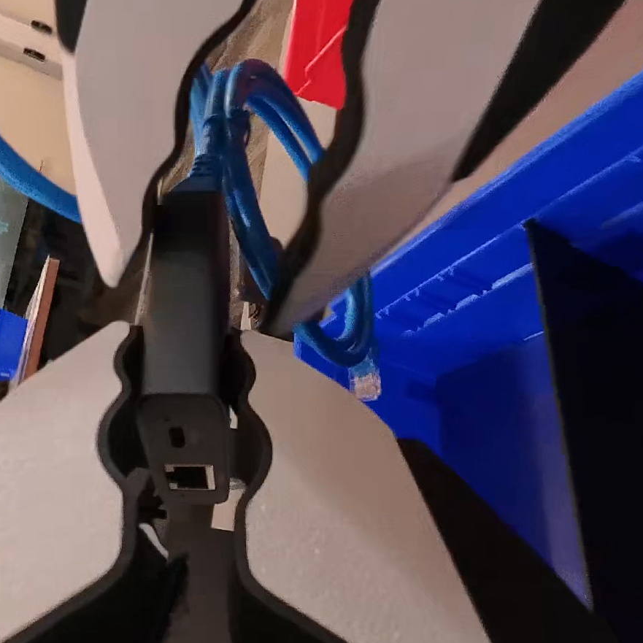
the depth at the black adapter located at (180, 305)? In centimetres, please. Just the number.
11.8

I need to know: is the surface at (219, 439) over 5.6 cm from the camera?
yep

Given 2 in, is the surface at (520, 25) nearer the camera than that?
nope

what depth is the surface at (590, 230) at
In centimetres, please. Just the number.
29.0

